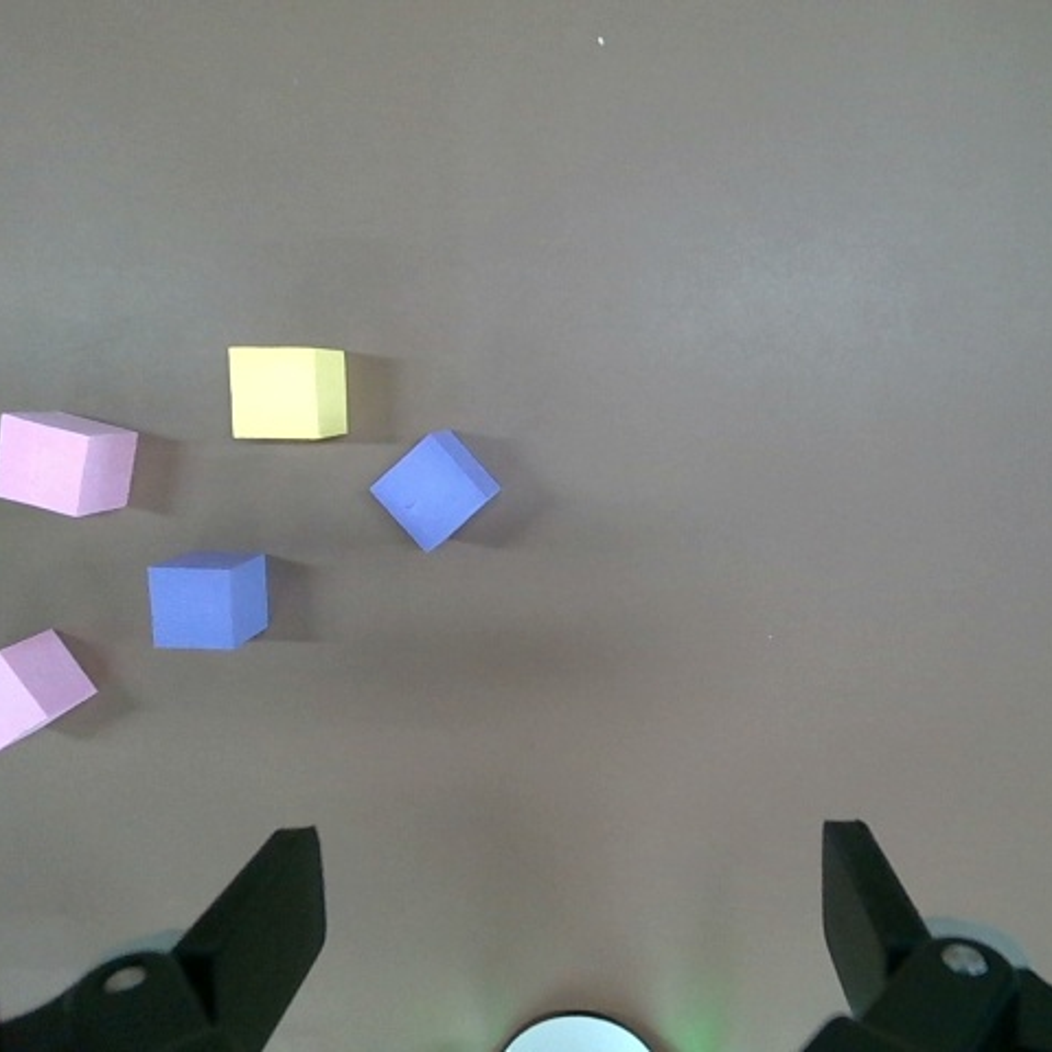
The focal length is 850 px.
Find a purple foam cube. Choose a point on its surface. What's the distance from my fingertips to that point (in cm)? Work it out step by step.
Where the fingertips would meet: pixel (573, 838), depth ≈ 16.4 cm
Purple foam cube: pixel (437, 487), depth ≈ 58.8 cm
Ahead = object depth − fingertip depth = 58.8 − 16.4 = 42.4 cm
Right of the fingertips ≈ -12.2 cm
Down from the fingertips ≈ -8.9 cm
Distance = √(ahead² + right² + down²) = √(42.4² + (-12.2)² + (-8.9)²) = 45.0 cm
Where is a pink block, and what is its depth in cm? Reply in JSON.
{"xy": [33, 680], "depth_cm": 64.4}
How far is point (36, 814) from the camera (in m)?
0.703
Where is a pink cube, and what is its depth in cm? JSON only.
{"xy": [62, 461], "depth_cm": 59.1}
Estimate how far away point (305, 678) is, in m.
0.678
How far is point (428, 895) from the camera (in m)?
0.706
